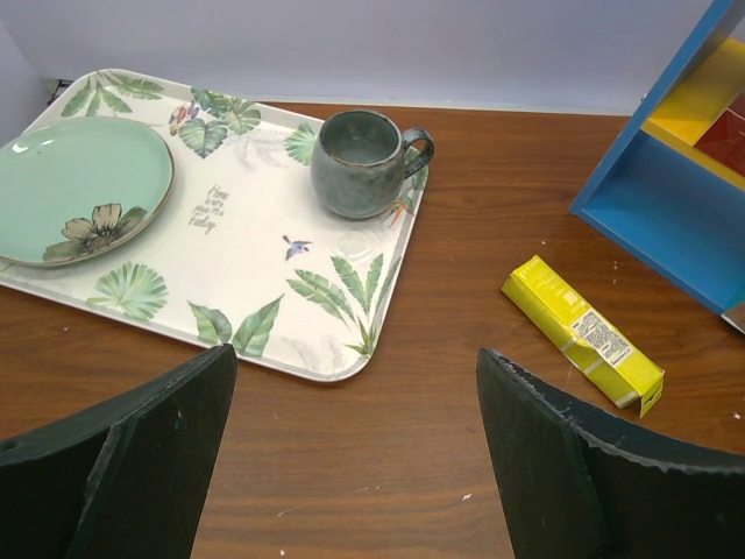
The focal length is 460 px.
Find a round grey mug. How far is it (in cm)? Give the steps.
Pixel: (361, 169)
Edge pixels: (349, 217), (386, 116)
Size in pixels = √((386 − 349)² + (217 − 116)²) = 108 px
True size ≈ 10.7 cm
Distance from the camera = focal length × true size / size in pixels = 460 × 10.7 / 108 = 45.6 cm
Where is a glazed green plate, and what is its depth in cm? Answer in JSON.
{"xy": [84, 181], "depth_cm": 47.8}
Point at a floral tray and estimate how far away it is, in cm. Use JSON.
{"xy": [245, 264], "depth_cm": 45.4}
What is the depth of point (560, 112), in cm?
62.6
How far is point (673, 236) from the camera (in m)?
0.514
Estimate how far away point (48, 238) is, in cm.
44.0
